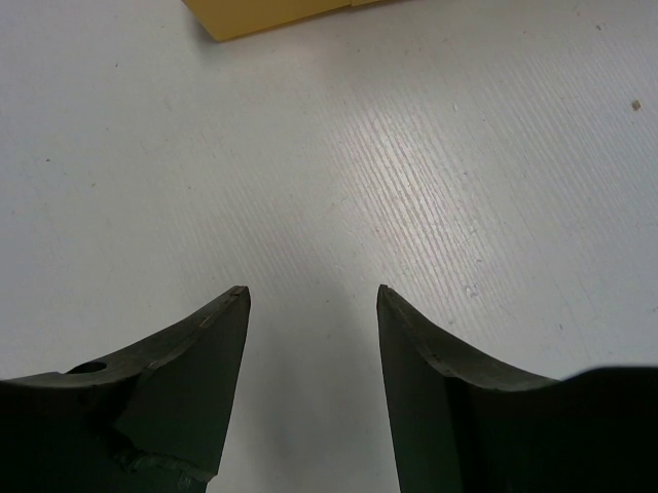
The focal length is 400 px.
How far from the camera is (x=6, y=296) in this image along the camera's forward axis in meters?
0.29

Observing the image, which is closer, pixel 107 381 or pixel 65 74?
pixel 107 381

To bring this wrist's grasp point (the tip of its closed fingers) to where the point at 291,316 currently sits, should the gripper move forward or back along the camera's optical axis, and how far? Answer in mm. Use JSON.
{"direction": "forward", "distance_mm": 122}

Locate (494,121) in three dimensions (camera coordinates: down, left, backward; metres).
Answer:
(-0.085, -0.107, -0.261)

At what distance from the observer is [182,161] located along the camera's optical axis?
281 mm

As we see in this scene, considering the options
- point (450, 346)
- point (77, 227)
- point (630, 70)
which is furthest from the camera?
point (77, 227)

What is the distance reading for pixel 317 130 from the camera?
272mm

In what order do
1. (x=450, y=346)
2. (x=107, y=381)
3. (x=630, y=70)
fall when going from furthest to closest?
1. (x=630, y=70)
2. (x=450, y=346)
3. (x=107, y=381)

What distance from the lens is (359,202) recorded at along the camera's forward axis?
26.8 centimetres

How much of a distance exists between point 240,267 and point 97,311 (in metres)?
0.11

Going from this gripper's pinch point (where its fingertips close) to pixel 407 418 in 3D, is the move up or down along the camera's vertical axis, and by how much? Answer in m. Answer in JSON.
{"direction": "down", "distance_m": 0.023}

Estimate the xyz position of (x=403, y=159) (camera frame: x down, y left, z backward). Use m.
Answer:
(-0.061, -0.049, -0.266)

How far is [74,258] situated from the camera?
0.29 meters

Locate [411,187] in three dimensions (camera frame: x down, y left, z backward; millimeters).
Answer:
(-43, -54, -265)

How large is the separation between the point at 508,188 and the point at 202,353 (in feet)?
0.75

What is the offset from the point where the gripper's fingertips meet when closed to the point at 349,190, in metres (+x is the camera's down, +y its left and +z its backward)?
(-0.058, -0.019, -0.120)

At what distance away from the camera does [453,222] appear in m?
0.26

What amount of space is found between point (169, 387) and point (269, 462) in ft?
0.74

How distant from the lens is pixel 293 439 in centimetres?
27.0

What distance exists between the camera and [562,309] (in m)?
0.26

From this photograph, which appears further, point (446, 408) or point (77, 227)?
point (77, 227)

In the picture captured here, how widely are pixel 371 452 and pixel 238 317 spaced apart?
0.18 metres

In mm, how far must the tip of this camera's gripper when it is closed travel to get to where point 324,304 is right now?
121

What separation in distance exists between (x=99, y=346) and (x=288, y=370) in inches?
5.42

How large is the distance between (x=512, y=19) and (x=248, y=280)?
246 millimetres

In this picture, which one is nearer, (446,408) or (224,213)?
(446,408)

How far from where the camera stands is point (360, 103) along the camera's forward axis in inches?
10.62
